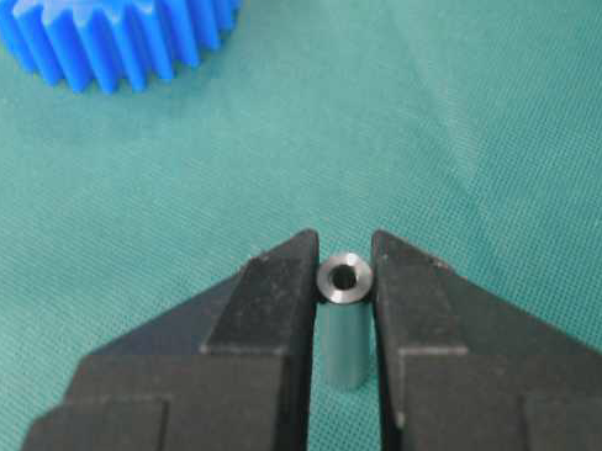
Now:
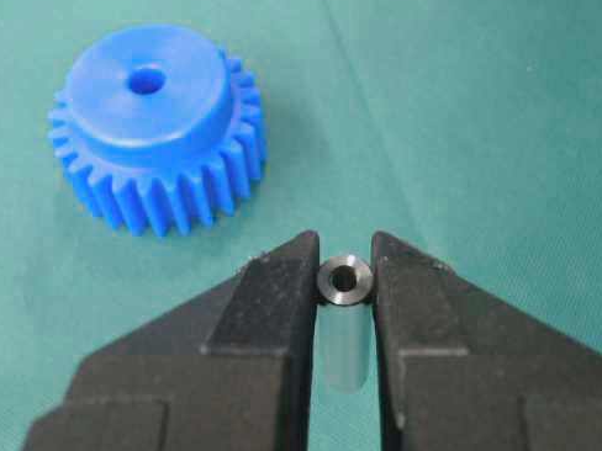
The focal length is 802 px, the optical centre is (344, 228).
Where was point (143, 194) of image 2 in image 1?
[82, 28]
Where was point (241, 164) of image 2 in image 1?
out of view
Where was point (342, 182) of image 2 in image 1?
[332, 32]
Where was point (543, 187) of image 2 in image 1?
[577, 37]
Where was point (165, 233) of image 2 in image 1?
[115, 89]
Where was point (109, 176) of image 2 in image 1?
[39, 7]
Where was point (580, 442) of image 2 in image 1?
on the gripper
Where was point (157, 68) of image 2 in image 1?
out of view
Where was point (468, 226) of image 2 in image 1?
[486, 79]
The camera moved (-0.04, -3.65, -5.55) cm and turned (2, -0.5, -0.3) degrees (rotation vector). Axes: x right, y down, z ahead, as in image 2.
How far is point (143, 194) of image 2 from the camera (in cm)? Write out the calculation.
Same point in image 1: (82, 28)
Lens distortion: small
Without the rotation = (82, 28) rotated by (-2, 0.5, 0.3) degrees = (93, 57)
Shift in y = 57 - 194 = -137 px
Pixels from centre = 57 - 228 = -171 px
Depth = (focal length * move down - pixels from centre * move ahead) / shift = (802 * (-3.65) - (-171) * (-5.55)) / (-137) = (-2927.3 - 949.05) / (-137) = -3876.35 / (-137) = 28.3 cm
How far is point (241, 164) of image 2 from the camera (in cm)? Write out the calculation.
Same point in image 1: out of view, so can't triangulate
Depth by eye ~ 29.6 cm
